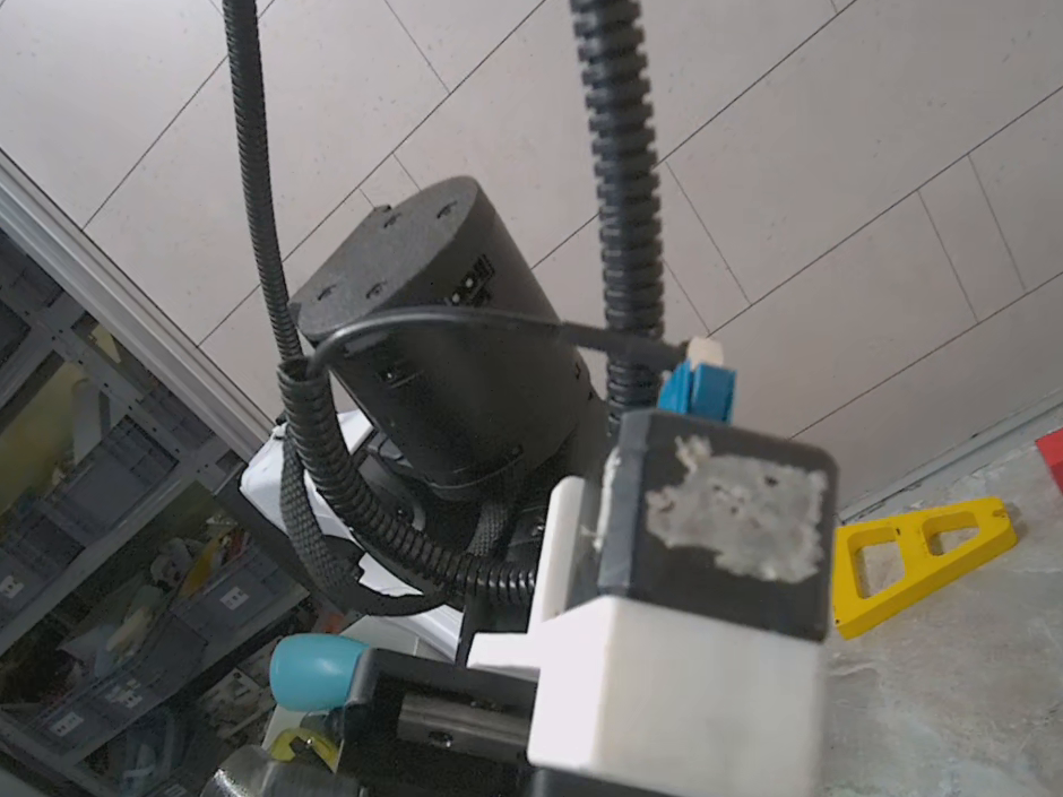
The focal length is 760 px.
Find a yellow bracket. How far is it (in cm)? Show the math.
Pixel: (931, 570)
Edge pixels: (892, 516), (933, 590)
Size in the image = sqrt((933 - 892)^2 + (590 - 516)^2) = 85 px
Real size ≈ 6.5 cm
Distance from the camera = focal length * real size / size in the image = 760 * 6.5 / 85 = 58.1 cm
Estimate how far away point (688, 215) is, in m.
0.588
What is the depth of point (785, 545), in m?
0.105
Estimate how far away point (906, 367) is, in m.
0.638
